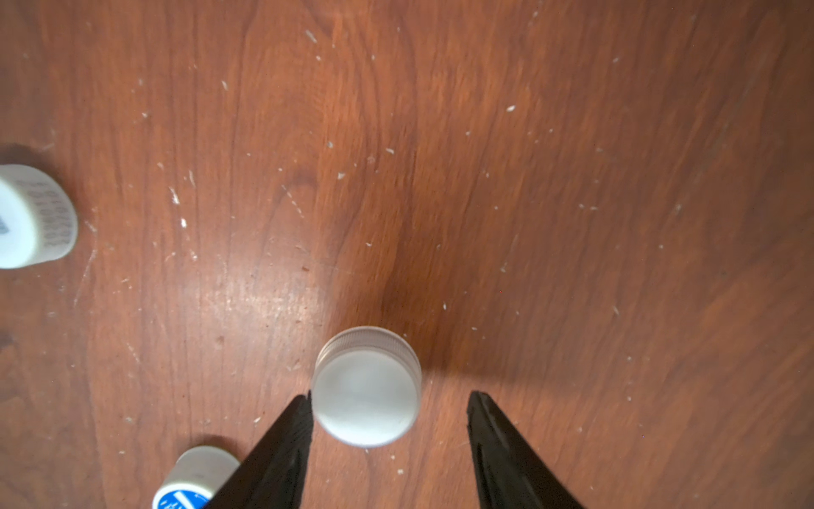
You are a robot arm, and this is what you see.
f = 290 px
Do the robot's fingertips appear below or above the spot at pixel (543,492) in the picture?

above

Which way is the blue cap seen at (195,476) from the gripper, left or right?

left

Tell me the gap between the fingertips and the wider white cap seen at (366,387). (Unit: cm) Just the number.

1.3

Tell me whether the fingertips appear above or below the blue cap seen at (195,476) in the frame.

above

